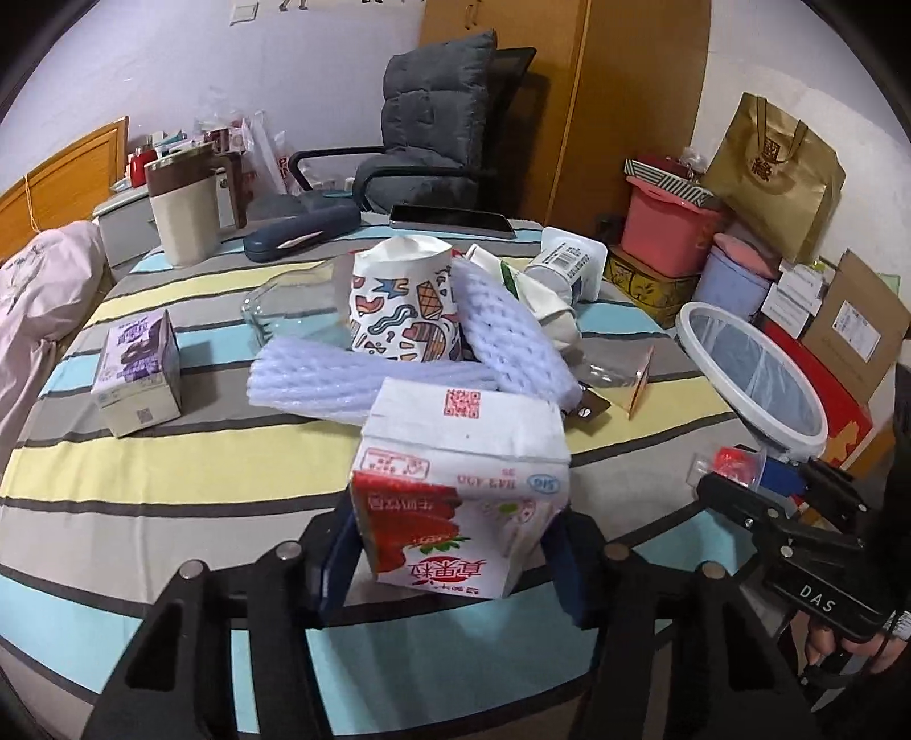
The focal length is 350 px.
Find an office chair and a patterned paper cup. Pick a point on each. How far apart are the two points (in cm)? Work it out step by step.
Office chair: pixel (438, 123), depth ≈ 50.7 cm
Patterned paper cup: pixel (398, 301), depth ≈ 15.2 cm
Offset in the image plane ≈ 45.4 cm
Depth offset = 50.7 - 15.2 = 35.5 cm
Distance = √(offset in the image plane² + depth offset²) = √(45.4² + 35.5²) = 57.6 cm
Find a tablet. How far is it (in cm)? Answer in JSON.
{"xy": [449, 218], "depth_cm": 41.6}
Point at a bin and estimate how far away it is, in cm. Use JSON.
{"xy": [752, 375], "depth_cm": 36.1}
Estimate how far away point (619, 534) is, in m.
0.140
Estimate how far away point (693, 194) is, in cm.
51.9
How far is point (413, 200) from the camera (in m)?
0.527
